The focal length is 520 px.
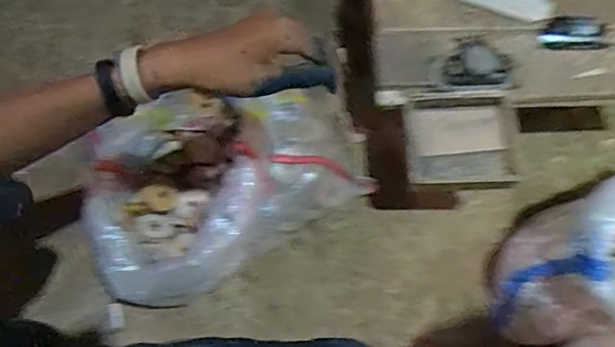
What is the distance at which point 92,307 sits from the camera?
803mm

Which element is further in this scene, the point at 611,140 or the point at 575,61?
the point at 611,140

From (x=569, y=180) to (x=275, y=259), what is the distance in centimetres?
52.1

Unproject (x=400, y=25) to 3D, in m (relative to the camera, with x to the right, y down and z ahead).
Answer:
(0.146, -0.231, 0.814)

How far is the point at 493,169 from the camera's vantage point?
72.1 centimetres

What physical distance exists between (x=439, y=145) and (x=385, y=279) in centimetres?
23.6

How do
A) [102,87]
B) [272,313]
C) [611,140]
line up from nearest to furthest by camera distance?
[102,87] → [272,313] → [611,140]

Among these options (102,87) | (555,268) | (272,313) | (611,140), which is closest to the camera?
(102,87)

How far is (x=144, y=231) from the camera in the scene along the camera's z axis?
2.589ft

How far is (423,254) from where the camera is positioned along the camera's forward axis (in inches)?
33.30

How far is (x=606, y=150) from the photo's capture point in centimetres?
90.9

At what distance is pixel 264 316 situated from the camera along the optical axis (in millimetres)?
825

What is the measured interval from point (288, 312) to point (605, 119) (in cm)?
64.5

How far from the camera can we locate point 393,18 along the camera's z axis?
2.679ft

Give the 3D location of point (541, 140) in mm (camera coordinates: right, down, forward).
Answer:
(413, -57, 921)

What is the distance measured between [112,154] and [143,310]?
247mm

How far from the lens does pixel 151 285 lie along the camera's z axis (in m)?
0.71

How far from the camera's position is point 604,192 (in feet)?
2.18

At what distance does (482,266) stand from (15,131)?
0.68 meters

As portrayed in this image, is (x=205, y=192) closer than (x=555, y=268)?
No

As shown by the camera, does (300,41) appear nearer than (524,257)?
Yes

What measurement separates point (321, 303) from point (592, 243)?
0.40 m

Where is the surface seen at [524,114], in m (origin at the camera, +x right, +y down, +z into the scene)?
(0.385, -0.105, 0.926)
